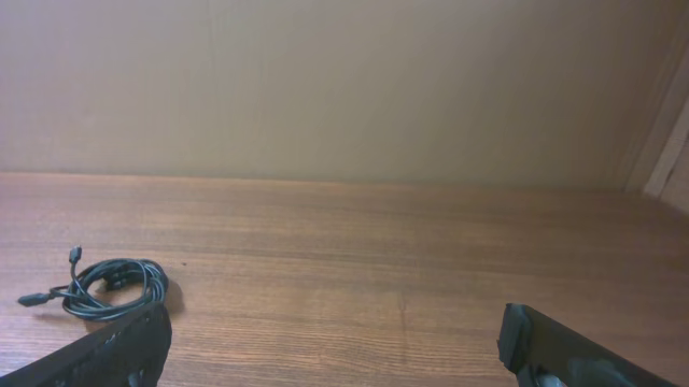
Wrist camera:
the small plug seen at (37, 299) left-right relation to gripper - Left.
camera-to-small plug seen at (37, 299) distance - 0.338m.
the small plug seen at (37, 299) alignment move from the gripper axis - Left 0.299m and down 0.165m.
